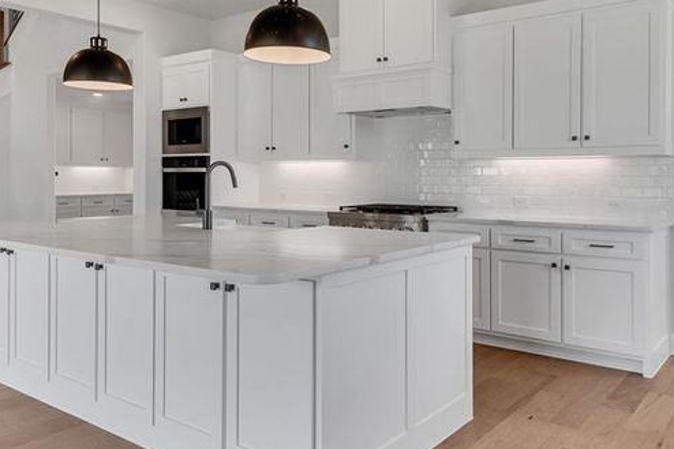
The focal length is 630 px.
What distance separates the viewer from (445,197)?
5.11 meters

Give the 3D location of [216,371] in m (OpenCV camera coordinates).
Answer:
(-0.45, 0.55, 2.43)

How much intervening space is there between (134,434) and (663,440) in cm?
236

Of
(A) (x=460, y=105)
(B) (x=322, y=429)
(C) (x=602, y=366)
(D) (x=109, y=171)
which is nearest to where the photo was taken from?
(B) (x=322, y=429)

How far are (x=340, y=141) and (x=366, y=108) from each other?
59 cm

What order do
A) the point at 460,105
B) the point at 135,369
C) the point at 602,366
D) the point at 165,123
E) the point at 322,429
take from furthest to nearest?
the point at 165,123, the point at 460,105, the point at 602,366, the point at 135,369, the point at 322,429

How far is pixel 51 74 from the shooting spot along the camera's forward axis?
7.88 meters

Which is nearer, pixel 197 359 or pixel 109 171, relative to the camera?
pixel 197 359

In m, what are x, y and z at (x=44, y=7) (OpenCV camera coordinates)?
(-2.47, -1.84, 5.34)

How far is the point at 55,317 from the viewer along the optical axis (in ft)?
10.6

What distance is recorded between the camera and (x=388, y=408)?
2483mm

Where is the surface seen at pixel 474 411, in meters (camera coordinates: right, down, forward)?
(0.69, 0.93, 3.16)

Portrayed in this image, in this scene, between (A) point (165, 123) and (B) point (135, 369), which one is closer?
(B) point (135, 369)

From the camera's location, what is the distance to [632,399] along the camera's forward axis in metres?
3.31

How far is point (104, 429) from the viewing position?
9.88 ft

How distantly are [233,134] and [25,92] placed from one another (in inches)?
141

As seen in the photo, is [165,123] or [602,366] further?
[165,123]

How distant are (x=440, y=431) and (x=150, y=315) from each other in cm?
134

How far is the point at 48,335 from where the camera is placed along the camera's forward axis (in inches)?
130

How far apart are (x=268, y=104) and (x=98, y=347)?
11.2 ft

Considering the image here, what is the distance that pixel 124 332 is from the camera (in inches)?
111

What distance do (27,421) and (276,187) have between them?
363cm

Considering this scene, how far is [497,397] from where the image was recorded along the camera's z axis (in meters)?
3.35
